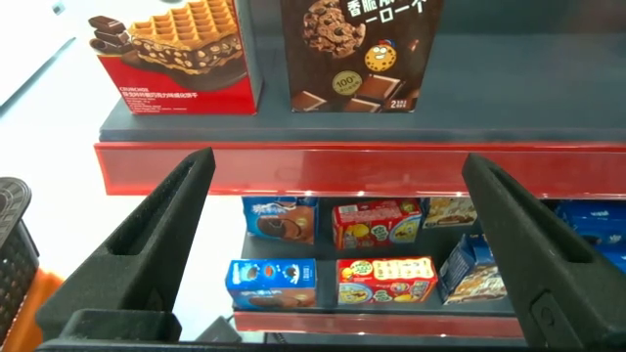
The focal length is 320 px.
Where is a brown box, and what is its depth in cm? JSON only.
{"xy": [357, 40], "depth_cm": 19.4}
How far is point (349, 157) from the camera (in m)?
0.23
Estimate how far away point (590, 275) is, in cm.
7.4
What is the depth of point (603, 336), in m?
0.06
